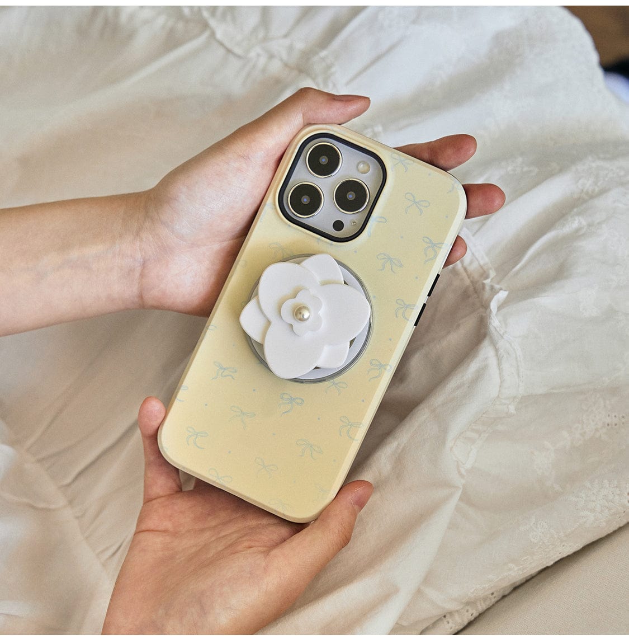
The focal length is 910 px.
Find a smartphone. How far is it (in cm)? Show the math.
Position in the image: (312, 323)
Edges: (232, 492), (392, 150)
Span in pixels = sqrt((392 - 232)**2 + (492 - 150)**2) = 378 px
True span ~ 15.7 cm
Distance = focal length * true span / span in pixels = 910 * 15.7 / 378 = 37.8 cm
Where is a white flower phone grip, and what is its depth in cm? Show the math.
Position in the image: (305, 315)
Edges: (258, 350), (355, 276)
Span in pixels = sqrt((355 - 258)**2 + (350 - 276)**2) = 122 px
True span ~ 5.0 cm
Distance = focal length * true span / span in pixels = 910 * 5.0 / 122 = 37.3 cm
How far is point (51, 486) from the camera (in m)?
0.422
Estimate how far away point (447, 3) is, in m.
0.463
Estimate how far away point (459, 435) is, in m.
0.374
